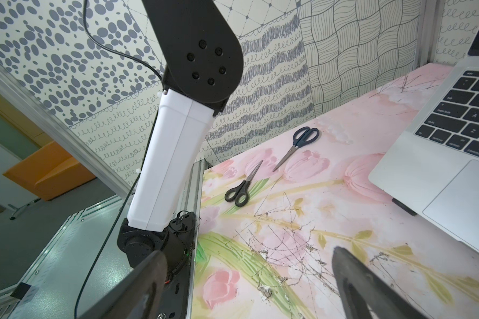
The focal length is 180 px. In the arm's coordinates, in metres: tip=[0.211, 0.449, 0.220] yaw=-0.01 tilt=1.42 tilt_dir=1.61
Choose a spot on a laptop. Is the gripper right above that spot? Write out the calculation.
Laptop: at (441, 170)
Spot straight below the gripper: below the image
Error right in the image ~ 0.227 m
Error up in the image ~ 0.144 m
Image right, in the arm's axes = (cos(yaw), sin(yaw)) = (cos(-0.01), sin(-0.01)) = (1.000, -0.010)
Image up, in the arm's axes = (-sin(yaw), cos(yaw)) = (0.010, 1.000)
Move = error right * image right + error up * image up = 0.227 * (1.000, -0.010) + 0.144 * (0.010, 1.000) = (0.228, 0.142) m
New position = tip + move = (0.211, 0.449) + (0.228, 0.142) = (0.439, 0.591) m
Distance to move = sqrt(0.228**2 + 0.142**2) = 0.269 m
Lined up (within 0.02 m)? 0.269 >= 0.02, so no
